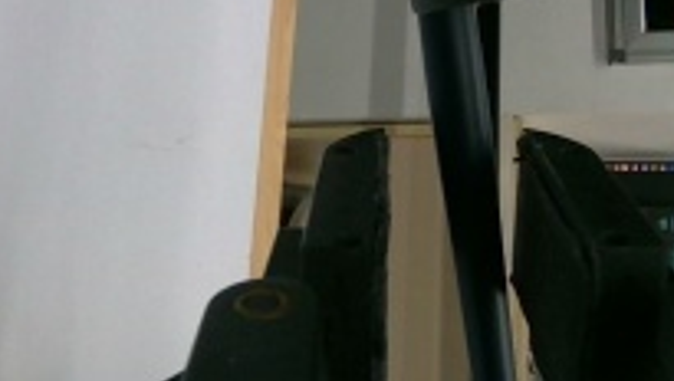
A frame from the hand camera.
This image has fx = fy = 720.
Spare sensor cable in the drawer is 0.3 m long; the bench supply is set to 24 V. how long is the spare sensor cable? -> The spare sensor cable is 0.3 m long.
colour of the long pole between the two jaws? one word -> Black
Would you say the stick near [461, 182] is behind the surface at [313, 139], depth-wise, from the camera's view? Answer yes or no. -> no
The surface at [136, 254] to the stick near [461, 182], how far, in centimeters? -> 26.8 centimeters
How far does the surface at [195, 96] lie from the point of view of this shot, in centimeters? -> 37.9 centimeters
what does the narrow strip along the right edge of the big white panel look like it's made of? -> Wood
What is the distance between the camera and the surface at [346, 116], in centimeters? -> 151.2 centimeters
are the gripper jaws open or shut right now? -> Open
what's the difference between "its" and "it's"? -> "Its" shows possession, while "it's" is short for "it is" or "it has".
